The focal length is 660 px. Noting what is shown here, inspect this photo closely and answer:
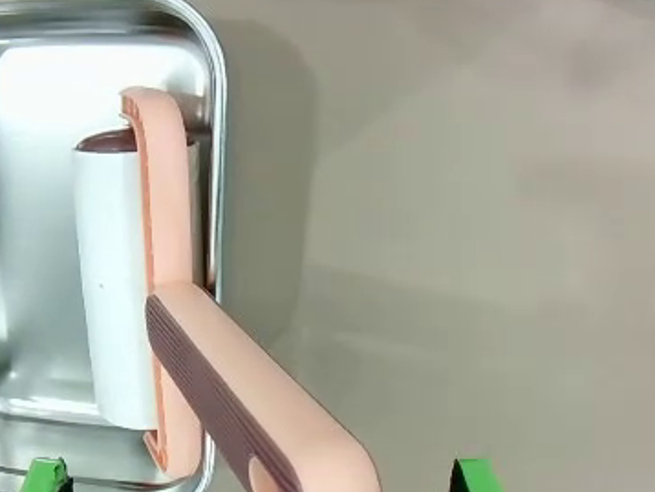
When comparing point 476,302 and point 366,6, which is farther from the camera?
point 476,302

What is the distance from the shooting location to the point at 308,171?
25.4 cm

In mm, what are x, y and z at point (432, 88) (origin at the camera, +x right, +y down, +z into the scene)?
(40, -60, 247)

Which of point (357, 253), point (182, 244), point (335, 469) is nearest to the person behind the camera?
point (335, 469)

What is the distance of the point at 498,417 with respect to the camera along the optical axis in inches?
11.22

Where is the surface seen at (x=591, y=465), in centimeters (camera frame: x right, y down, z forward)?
(13.1, 10.4, 29.5)

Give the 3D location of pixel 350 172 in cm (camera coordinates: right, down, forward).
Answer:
(0.9, -2.8, 25.5)

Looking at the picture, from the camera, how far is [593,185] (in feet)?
0.849

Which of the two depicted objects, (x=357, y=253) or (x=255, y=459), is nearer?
(x=255, y=459)

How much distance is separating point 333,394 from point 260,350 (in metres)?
0.134

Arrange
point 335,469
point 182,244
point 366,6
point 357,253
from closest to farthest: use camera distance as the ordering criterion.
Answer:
1. point 335,469
2. point 182,244
3. point 366,6
4. point 357,253

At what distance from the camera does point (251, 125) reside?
24.9 cm

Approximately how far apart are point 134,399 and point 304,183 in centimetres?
10.3

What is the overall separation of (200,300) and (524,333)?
0.502 feet

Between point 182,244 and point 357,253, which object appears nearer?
point 182,244

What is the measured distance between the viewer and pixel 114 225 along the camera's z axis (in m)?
0.207

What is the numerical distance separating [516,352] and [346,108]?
0.411 feet

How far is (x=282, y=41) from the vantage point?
24.1 cm

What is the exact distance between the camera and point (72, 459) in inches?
9.74

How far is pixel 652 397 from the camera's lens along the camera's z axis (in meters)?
0.286

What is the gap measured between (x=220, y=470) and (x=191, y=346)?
0.493 ft

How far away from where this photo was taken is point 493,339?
0.275m

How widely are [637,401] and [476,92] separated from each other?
16.3 centimetres
